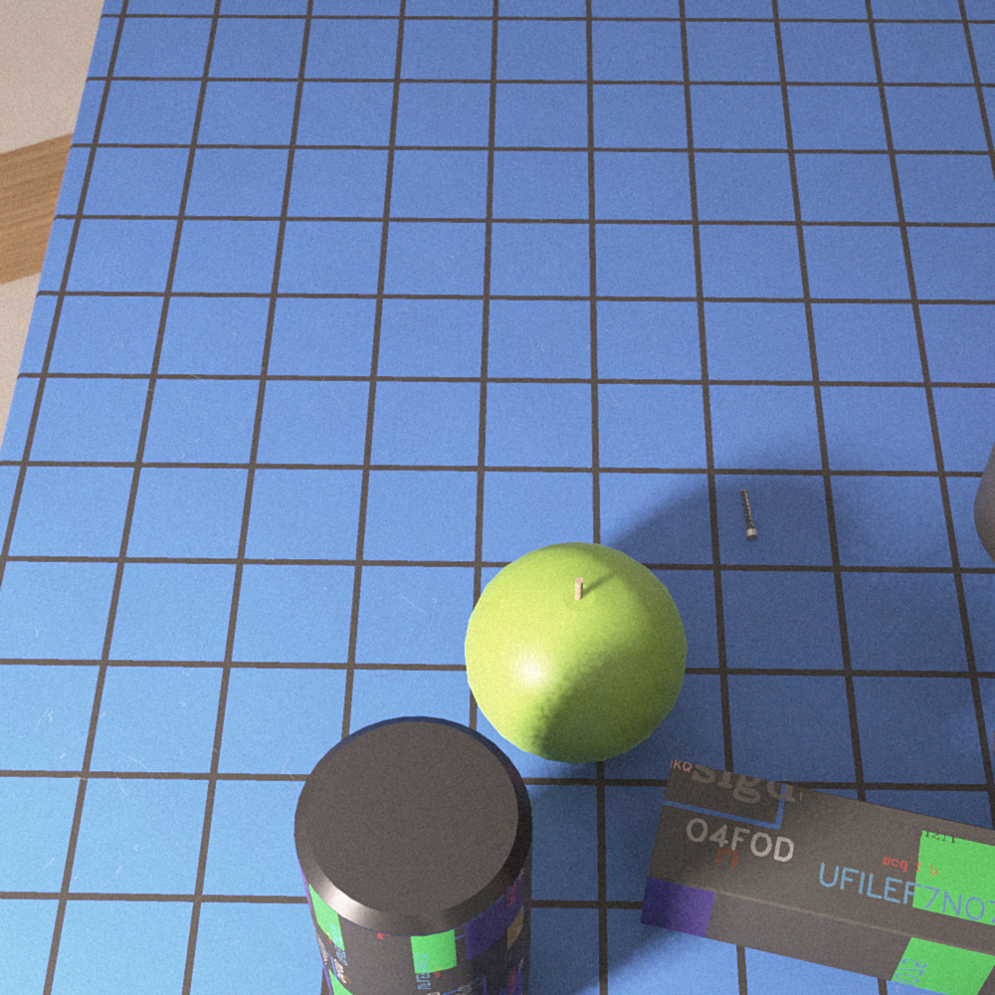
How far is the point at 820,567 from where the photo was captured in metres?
0.678

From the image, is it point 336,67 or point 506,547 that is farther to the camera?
point 336,67

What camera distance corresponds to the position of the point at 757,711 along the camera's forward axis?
2.104ft

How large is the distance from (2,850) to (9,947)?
36 millimetres

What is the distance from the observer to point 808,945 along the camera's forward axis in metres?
0.575

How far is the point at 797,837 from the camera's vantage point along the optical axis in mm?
570

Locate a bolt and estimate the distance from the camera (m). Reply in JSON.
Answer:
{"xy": [748, 517], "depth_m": 0.687}

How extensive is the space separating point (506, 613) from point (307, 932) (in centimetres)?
12.7

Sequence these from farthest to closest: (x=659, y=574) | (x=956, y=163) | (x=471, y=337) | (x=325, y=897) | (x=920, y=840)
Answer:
(x=956, y=163)
(x=471, y=337)
(x=659, y=574)
(x=920, y=840)
(x=325, y=897)

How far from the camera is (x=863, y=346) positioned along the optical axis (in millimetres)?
742

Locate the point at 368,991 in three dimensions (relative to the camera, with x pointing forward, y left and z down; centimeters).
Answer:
(51.3, 3.7, 14.3)

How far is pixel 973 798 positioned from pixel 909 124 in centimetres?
34.3

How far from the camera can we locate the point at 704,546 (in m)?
0.684

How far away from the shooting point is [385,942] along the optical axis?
1.560 ft

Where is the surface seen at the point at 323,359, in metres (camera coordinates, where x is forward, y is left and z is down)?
(0.740, 0.073, -0.058)

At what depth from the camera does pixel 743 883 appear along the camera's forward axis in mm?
561

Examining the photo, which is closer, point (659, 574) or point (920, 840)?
point (920, 840)

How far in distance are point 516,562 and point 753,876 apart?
0.432 ft
